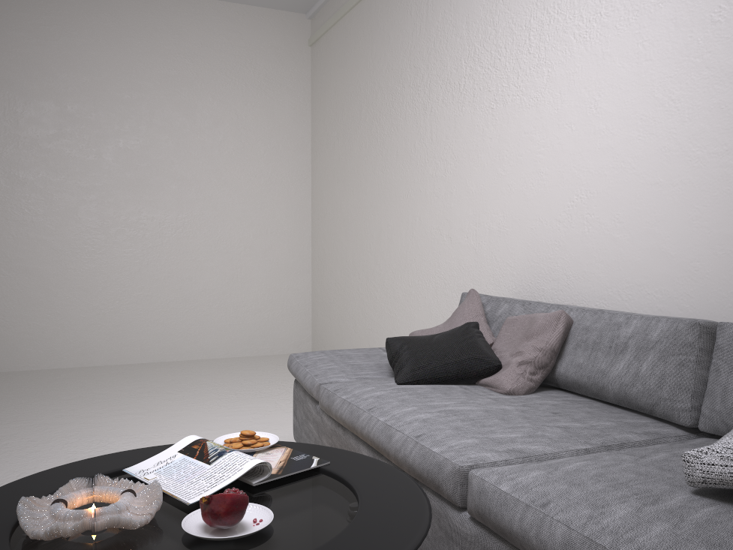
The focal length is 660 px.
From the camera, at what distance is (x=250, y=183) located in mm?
6168

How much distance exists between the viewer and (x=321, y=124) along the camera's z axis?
20.0 ft

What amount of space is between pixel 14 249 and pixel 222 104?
2113 millimetres

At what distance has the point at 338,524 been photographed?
1254mm

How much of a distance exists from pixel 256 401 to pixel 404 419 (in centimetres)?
247

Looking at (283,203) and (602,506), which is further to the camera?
(283,203)

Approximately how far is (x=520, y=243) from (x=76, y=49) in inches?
167

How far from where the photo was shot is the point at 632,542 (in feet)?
3.81

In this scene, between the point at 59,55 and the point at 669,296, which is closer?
the point at 669,296

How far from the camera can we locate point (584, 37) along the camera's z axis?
2.86 m

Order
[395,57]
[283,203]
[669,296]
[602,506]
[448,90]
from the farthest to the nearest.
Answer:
1. [283,203]
2. [395,57]
3. [448,90]
4. [669,296]
5. [602,506]

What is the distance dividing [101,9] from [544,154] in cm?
429

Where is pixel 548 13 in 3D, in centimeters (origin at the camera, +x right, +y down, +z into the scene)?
(85, -122, 308)

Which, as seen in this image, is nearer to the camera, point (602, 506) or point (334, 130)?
point (602, 506)

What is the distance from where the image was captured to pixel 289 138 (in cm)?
630

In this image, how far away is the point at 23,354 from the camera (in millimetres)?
5502

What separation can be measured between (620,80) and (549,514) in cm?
196

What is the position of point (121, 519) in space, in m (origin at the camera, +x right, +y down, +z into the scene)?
(-0.43, 0.43, 1.19)

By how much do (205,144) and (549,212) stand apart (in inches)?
150

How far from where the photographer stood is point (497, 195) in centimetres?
349

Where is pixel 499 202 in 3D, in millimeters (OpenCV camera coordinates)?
(698, -382, 3471)

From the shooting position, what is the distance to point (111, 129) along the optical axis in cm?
570

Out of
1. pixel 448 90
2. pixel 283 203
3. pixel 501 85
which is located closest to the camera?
pixel 501 85
